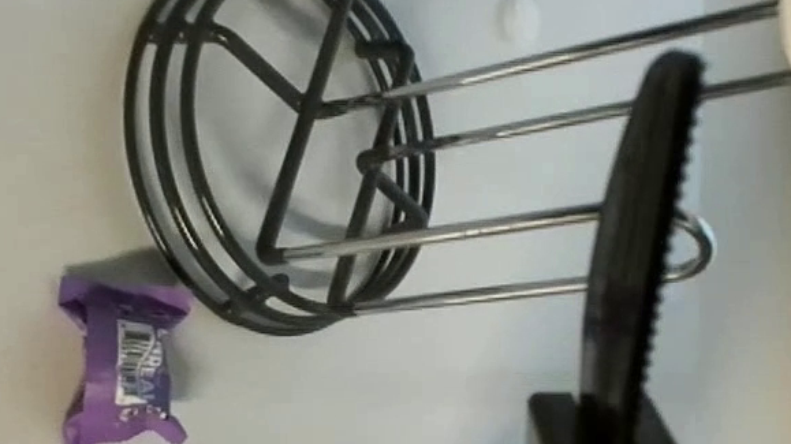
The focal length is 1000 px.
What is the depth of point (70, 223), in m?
0.371
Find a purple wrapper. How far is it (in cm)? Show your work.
Pixel: (130, 316)
Opposite edges: (125, 288), (125, 440)
Size in the image = 440 − 288 = 152 px
Actual size ≈ 5.7 cm
Distance = focal length × actual size / size in the image = 1000 × 5.7 / 152 = 37.5 cm
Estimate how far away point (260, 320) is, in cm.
44.1
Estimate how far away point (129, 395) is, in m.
0.362
